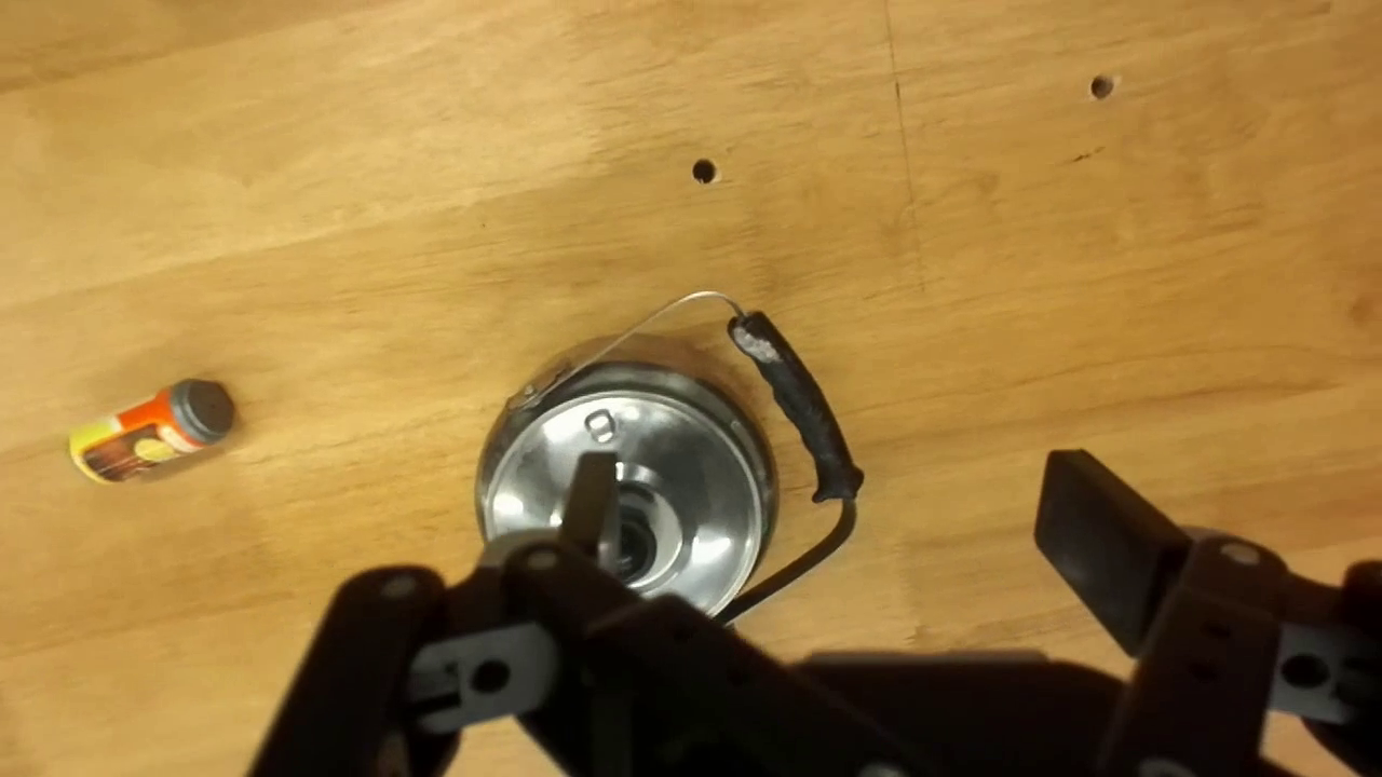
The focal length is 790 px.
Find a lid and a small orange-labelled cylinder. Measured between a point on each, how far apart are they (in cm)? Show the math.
Lid: at (691, 465), depth ≈ 26.9 cm
Small orange-labelled cylinder: at (152, 430), depth ≈ 31.5 cm
Difference in the image plane ≈ 21.4 cm
Depth difference = 31.5 − 26.9 = 4.6 cm
Total distance = √(difference in the image plane² + depth difference²) = √(21.4² + 4.6²) = 21.9 cm
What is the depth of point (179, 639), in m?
0.370
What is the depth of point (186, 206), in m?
0.321
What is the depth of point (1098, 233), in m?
0.329
